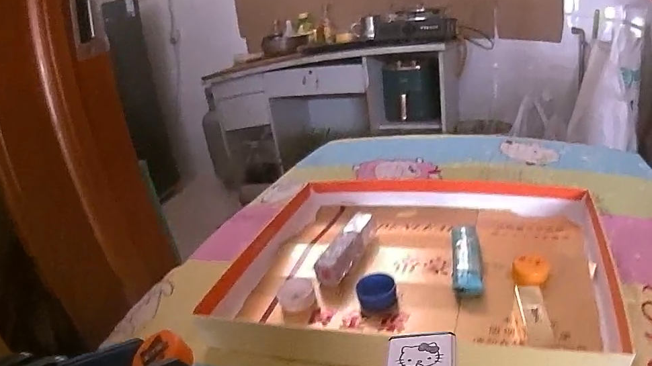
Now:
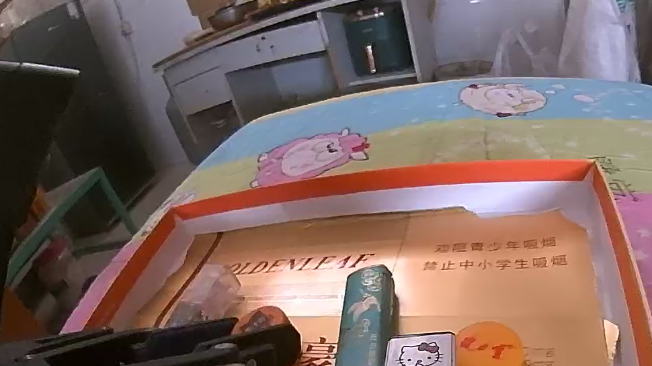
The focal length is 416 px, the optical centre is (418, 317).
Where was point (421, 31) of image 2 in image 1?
[450, 88]
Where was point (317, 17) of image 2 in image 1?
[362, 61]
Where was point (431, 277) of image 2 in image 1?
[495, 238]
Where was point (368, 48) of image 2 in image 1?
[402, 97]
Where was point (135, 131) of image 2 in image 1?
[166, 137]
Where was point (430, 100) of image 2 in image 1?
[479, 147]
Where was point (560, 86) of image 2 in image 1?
[570, 148]
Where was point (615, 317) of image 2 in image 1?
[593, 260]
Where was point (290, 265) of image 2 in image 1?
[405, 227]
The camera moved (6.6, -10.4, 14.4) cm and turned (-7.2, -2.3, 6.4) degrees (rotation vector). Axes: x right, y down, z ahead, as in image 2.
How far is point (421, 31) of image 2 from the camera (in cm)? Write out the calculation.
Match in image 1: (450, 88)
Lens distortion: too large to triangulate
Estimated depth ≈ 133.7 cm
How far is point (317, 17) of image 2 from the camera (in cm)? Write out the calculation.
Match in image 1: (362, 61)
Lens distortion: too large to triangulate
Estimated depth ≈ 119.2 cm
